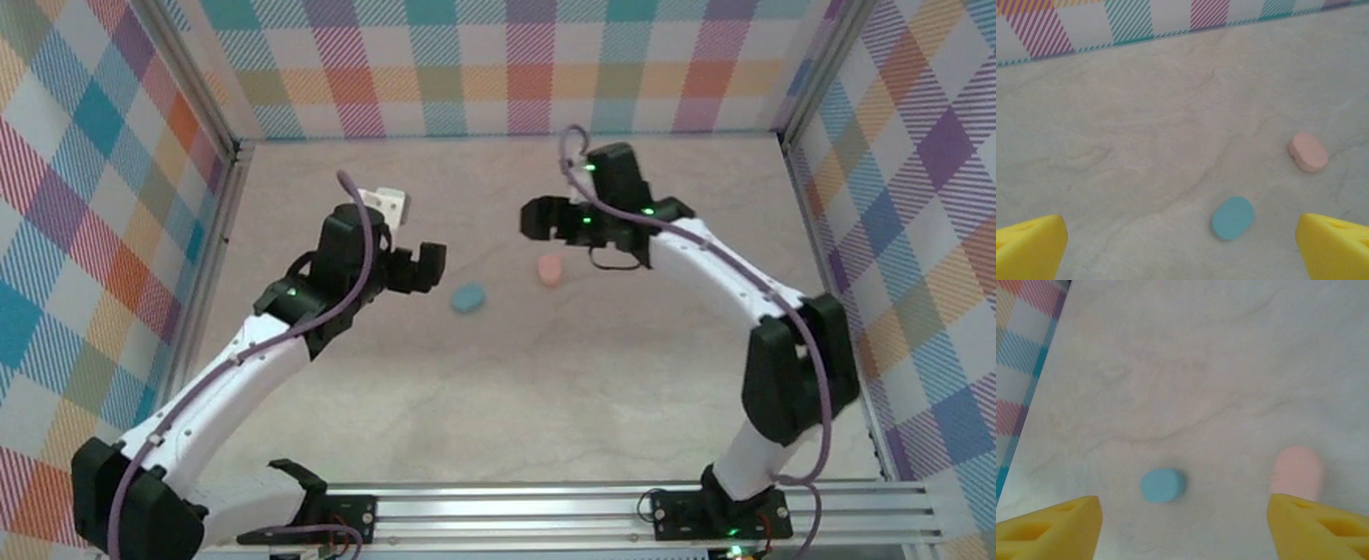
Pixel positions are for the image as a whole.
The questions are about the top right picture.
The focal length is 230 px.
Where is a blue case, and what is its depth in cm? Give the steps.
Pixel: (1232, 218)
Endpoints: (1216, 235), (1249, 201)
Size in the image = sqrt((1249 - 1216)^2 + (235 - 201)^2) = 47 px
Real size: about 6.0 cm
Depth = focal length * real size / size in the image = 230 * 6.0 / 47 = 29.4 cm
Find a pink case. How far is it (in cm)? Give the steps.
Pixel: (1308, 152)
Endpoints: (1295, 135), (1319, 169)
Size in the image = sqrt((1319 - 1295)^2 + (169 - 135)^2) = 42 px
Real size: about 6.0 cm
Depth = focal length * real size / size in the image = 230 * 6.0 / 42 = 32.9 cm
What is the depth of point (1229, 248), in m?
0.290
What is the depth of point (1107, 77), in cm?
43.5
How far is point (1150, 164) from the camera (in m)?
0.347
